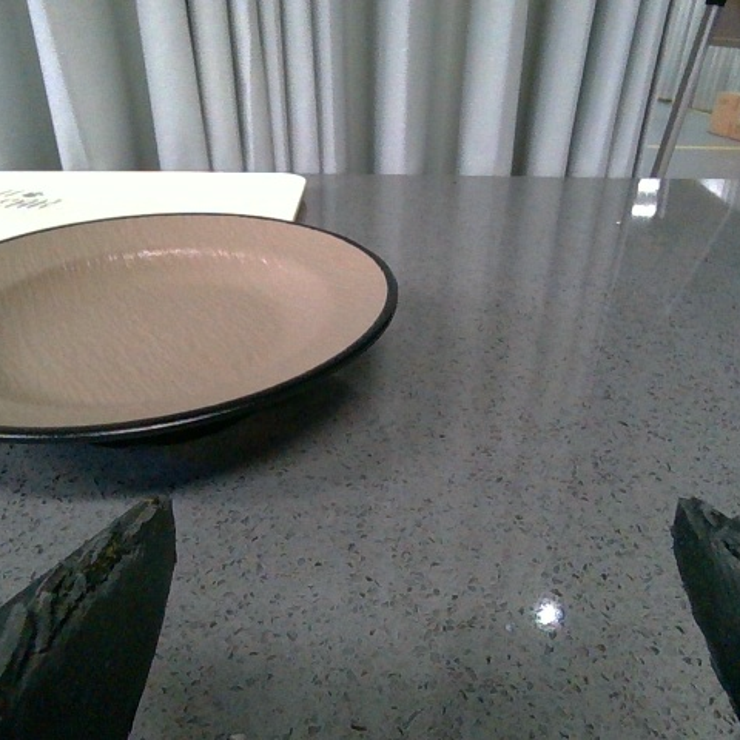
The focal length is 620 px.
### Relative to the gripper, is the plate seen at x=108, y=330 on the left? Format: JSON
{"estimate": true}

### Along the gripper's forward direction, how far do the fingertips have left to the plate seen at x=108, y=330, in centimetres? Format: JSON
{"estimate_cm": 19.7}

